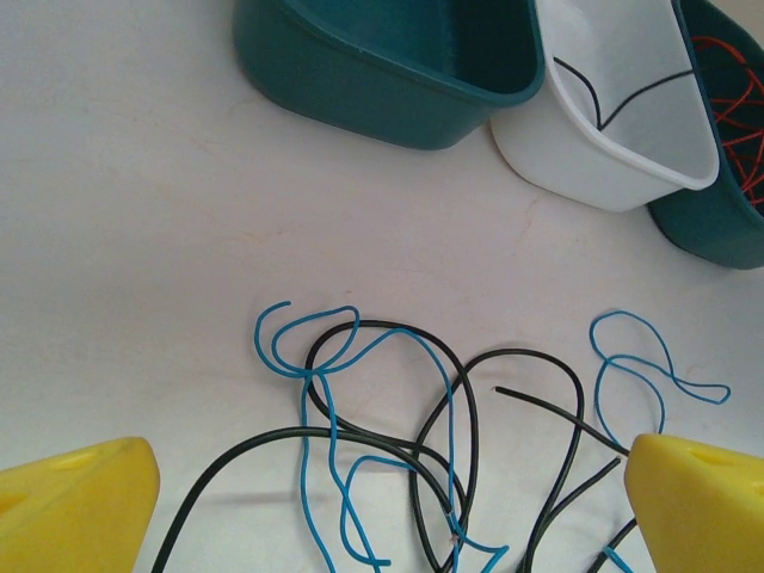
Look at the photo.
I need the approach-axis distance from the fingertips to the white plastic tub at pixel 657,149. 11.9 in
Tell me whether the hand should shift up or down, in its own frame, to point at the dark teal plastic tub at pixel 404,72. up
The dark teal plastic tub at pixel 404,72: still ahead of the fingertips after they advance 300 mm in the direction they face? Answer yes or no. no
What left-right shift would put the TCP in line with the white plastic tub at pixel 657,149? right by 8.2 in
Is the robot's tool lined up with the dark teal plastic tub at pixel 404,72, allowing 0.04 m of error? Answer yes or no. no
